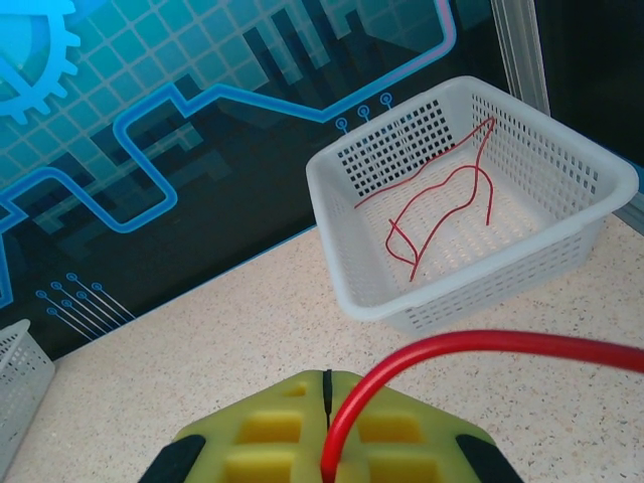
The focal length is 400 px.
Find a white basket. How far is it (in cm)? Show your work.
Pixel: (557, 181)
Edge pixels: (328, 260), (585, 139)
Span in pixels = √((585 - 328)² + (260 - 139)²) = 284 px
Real span ≈ 26.1 cm
Distance = focal length · real span / span in pixels = 400 · 26.1 / 284 = 36.8 cm
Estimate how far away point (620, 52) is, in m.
0.392
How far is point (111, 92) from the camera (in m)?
0.524
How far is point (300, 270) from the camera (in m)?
0.594
